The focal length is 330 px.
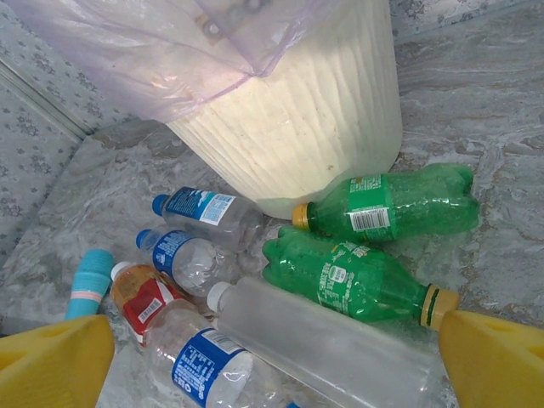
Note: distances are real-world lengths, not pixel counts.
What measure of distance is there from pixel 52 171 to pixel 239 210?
2.074 ft

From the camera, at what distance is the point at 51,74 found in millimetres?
698

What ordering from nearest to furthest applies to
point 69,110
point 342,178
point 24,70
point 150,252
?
point 342,178 < point 150,252 < point 24,70 < point 69,110

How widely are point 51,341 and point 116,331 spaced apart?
38.3 cm

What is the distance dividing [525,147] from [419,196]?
136 mm

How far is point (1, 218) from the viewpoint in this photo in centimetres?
67.0

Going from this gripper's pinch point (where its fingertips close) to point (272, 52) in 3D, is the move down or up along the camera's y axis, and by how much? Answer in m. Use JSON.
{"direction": "up", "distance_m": 0.125}

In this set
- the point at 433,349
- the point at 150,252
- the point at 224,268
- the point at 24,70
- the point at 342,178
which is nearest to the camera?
the point at 433,349

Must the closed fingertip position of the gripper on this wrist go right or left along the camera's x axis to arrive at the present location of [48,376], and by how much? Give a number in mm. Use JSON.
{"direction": "left", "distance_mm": 48}

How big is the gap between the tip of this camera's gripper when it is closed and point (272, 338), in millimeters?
178

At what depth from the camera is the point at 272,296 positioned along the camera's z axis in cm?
27.5

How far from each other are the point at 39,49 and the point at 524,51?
806 millimetres

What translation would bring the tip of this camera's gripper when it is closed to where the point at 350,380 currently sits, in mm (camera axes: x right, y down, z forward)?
(51, 82, 126)

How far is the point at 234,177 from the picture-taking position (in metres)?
0.32

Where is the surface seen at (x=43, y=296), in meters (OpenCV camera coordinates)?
(-0.358, 0.143, 0.512)

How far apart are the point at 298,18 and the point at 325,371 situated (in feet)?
0.74

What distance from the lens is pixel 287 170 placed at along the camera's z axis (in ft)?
0.97

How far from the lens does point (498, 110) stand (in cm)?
34.3

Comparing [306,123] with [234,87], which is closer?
[234,87]

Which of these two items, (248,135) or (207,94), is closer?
(207,94)

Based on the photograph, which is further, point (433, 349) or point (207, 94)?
point (433, 349)

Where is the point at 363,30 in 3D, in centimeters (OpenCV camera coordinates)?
(6.3, -12.1, 22.9)

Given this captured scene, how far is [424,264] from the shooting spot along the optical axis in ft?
0.95

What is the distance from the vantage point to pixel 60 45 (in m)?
0.21

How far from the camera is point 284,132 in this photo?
25.8 centimetres

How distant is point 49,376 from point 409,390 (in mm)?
201

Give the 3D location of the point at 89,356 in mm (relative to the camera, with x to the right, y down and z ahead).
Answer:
(-47, 39, 84)
